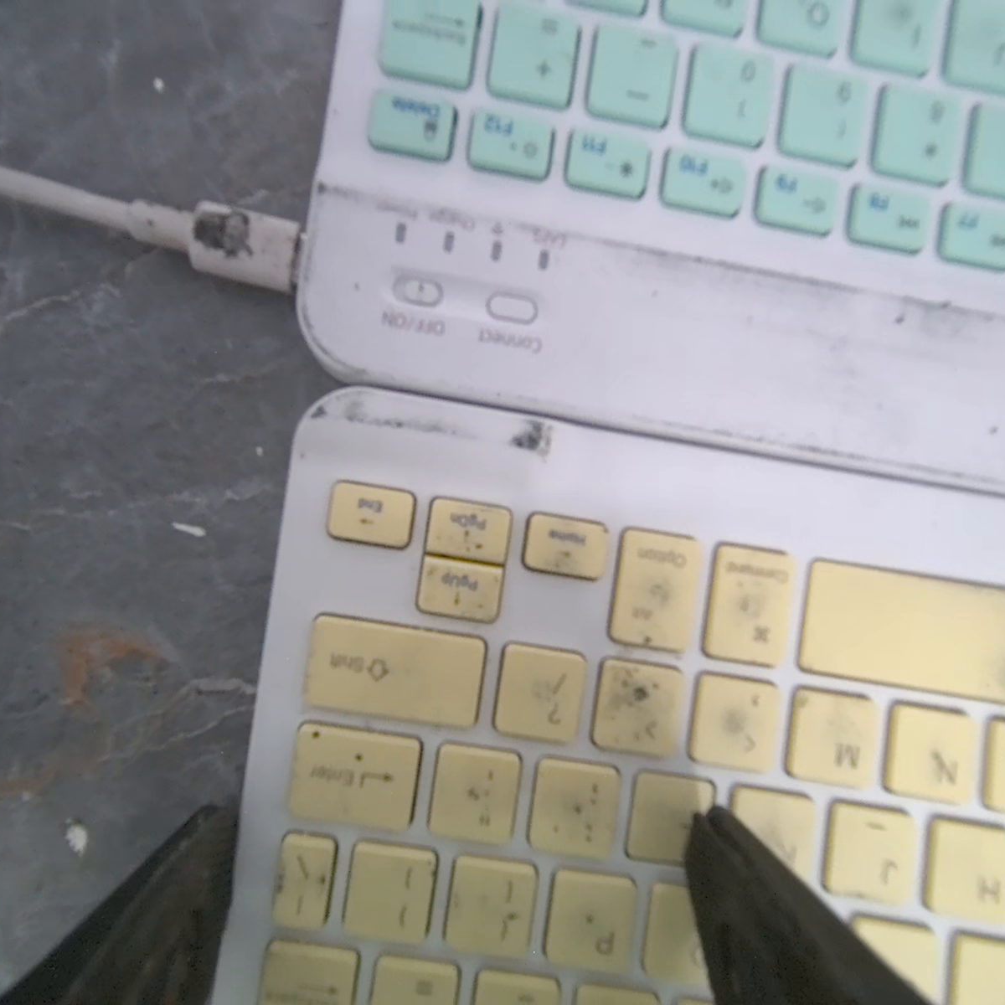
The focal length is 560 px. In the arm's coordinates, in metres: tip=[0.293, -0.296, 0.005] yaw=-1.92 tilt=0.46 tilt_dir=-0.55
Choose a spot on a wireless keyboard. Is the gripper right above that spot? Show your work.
Wireless keyboard: pixel (591, 633)
Where the gripper would land: (466, 825)
Offset right in the picture ≈ 0.022 m
Offset up in the picture ≈ 0.031 m
Picture right, in the arm's axes = (cos(yaw), sin(yaw)) = (cos(-1.92), sin(-1.92)) = (-0.342, -0.940)
Picture up, in the arm's axes = (-sin(yaw), cos(yaw)) = (0.940, -0.342)
Move = offset right × picture right + offset up × picture up = 0.022 × (-0.342, -0.940) + 0.031 × (0.940, -0.342) = (0.022, -0.031) m
Target = tip + move = (0.293, -0.296) + (0.022, -0.031) = (0.315, -0.327) m
Length of the move = √(0.022² + (-0.031)²) = 0.038 m
Lined up (within 0.02 m)? 0.038 ≥ 0.02, so no
